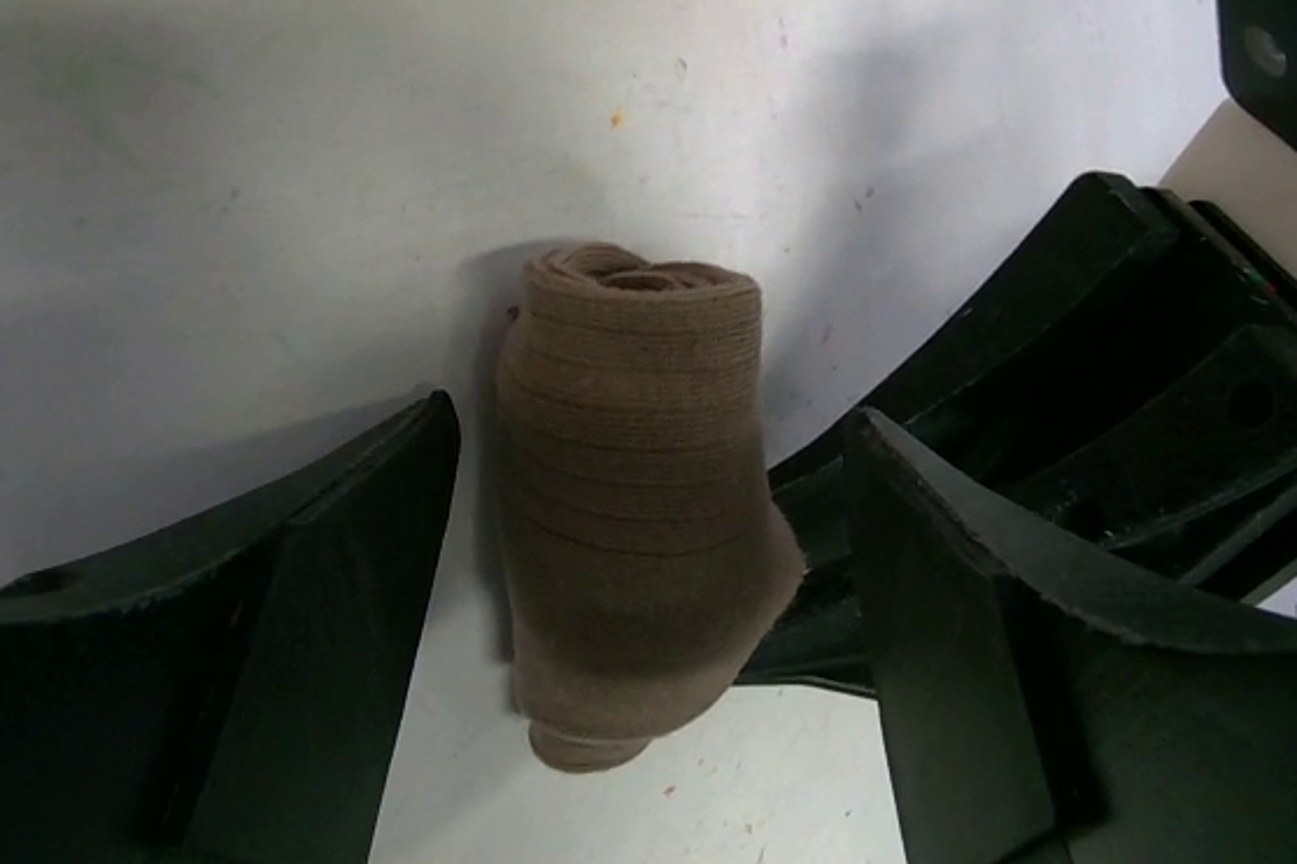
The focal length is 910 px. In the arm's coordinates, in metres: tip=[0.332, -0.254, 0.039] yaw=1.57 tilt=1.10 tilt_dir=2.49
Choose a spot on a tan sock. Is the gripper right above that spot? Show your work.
Tan sock: at (650, 553)
Where the gripper would land: (645, 423)
Error right in the picture: about -0.009 m
Error up in the picture: about -0.017 m
Picture right, in the arm's axes = (cos(yaw), sin(yaw)) = (cos(1.57), sin(1.57)) = (0.001, 1.000)
Picture up, in the arm's axes = (-sin(yaw), cos(yaw)) = (-1.000, 0.001)
Move = error right * picture right + error up * picture up = -0.009 * (0.001, 1.000) + (-0.017) * (-1.000, 0.001) = (0.017, -0.009) m
Target = tip + move = (0.332, -0.254) + (0.017, -0.009) = (0.349, -0.263) m
Length of the move = sqrt(0.017^2 + (-0.009)^2) = 0.019 m
Lined up (within 0.02 m)? 0.019 < 0.02, so yes
